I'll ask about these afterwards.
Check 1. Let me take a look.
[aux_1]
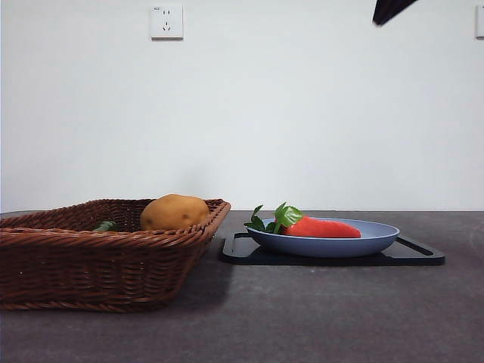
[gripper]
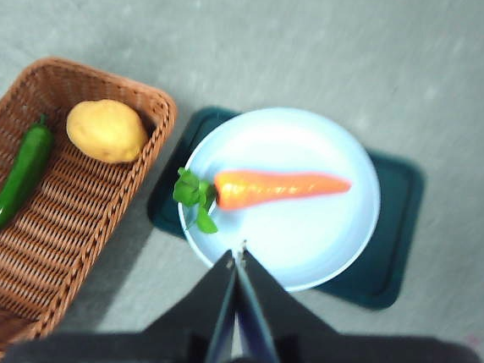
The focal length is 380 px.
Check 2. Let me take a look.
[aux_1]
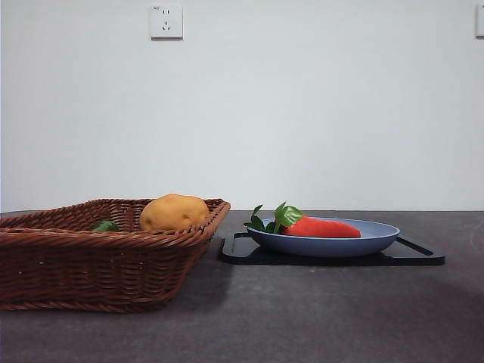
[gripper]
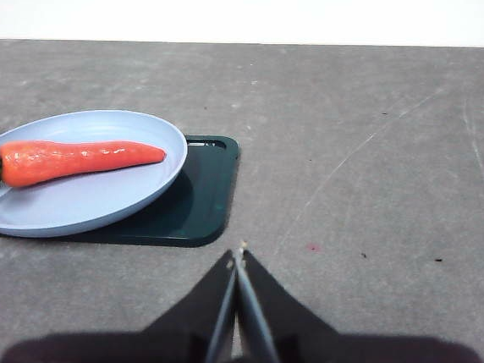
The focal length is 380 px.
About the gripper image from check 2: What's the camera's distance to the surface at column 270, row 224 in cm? approximately 31.4 cm
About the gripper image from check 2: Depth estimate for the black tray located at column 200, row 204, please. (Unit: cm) approximately 33.0 cm
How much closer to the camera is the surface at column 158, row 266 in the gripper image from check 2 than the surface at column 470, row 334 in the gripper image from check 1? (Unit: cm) 6.5 cm
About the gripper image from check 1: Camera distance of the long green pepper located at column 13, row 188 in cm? approximately 39.0 cm
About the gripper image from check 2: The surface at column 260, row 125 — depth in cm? approximately 45.6 cm
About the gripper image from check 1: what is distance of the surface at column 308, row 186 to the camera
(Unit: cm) approximately 38.2 cm
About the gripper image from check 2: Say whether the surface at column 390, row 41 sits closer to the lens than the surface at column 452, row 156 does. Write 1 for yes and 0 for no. 0
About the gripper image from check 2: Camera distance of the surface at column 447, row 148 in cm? approximately 40.4 cm
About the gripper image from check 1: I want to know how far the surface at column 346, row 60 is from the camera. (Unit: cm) approximately 48.7 cm
